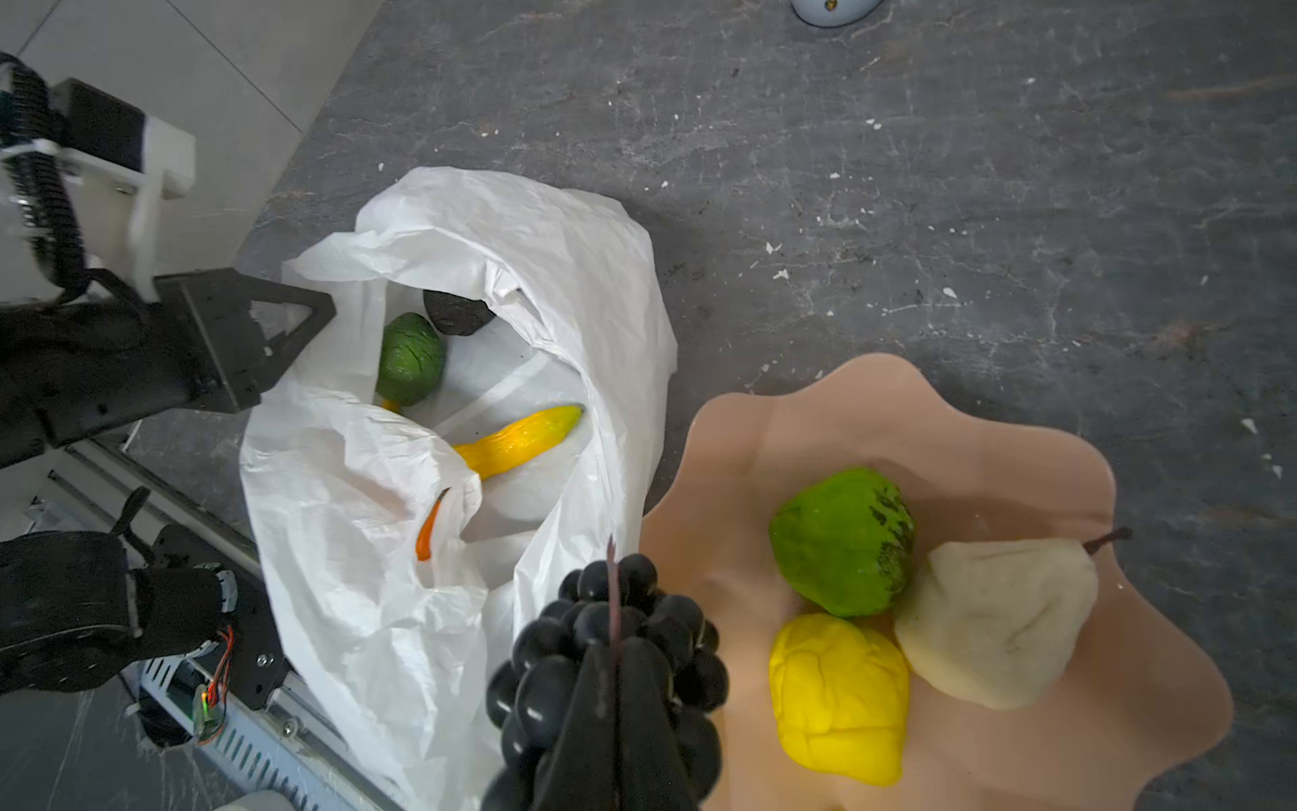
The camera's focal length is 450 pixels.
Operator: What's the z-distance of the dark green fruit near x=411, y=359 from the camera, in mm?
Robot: 371 millimeters
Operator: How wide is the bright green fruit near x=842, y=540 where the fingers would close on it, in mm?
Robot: 68 millimeters
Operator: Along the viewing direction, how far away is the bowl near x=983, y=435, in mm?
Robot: 240 millimeters
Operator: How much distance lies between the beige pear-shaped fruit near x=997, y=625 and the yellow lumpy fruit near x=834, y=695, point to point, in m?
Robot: 0.075 meters
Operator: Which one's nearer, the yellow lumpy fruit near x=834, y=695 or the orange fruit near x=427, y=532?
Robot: The yellow lumpy fruit
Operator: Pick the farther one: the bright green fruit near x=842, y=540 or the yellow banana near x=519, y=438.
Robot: The yellow banana
